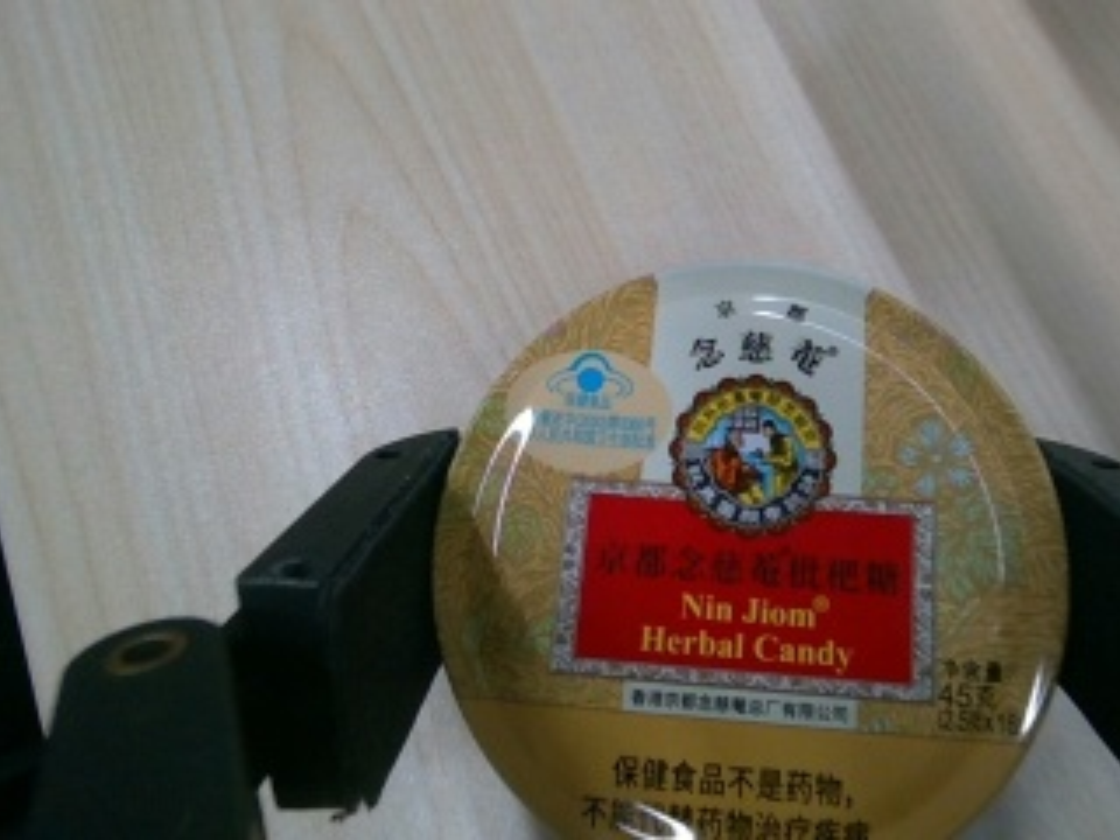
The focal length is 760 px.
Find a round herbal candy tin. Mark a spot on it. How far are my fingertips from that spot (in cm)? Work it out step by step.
Where the fingertips would meet: pixel (716, 478), depth: about 11.2 cm
Round herbal candy tin: pixel (754, 540), depth: about 7.6 cm
Forward = object depth - fingertip depth = 7.6 - 11.2 = -3.6 cm
Right of the fingertips: about 0.1 cm
Down from the fingertips: about 0.4 cm
Distance = sqrt(forward^2 + right^2 + down^2) = sqrt((-3.6)^2 + 0.1^2 + 0.4^2) = 3.6 cm
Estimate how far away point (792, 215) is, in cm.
12.5
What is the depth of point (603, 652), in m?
0.076
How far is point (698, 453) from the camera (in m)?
0.079
